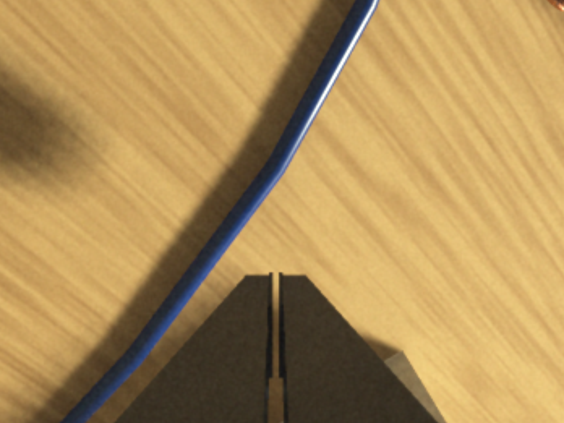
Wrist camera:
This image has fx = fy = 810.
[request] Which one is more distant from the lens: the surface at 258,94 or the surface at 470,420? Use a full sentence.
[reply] Between the surface at 258,94 and the surface at 470,420, the greater distance from the camera belongs to the surface at 470,420.
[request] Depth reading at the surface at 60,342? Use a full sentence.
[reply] The estimated depth of the surface at 60,342 from the camera is 174 millimetres.
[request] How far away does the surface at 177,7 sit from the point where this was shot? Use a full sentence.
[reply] Along the camera's viewing axis, the surface at 177,7 is 146 millimetres out.
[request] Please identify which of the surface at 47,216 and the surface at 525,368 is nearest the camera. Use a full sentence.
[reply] Out of the surface at 47,216 and the surface at 525,368, closest to the camera is the surface at 47,216.
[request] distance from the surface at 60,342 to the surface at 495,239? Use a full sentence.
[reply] The surface at 60,342 and the surface at 495,239 are 102 millimetres apart.
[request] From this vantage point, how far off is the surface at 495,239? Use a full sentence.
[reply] The distance from the camera to the surface at 495,239 is 192 millimetres.
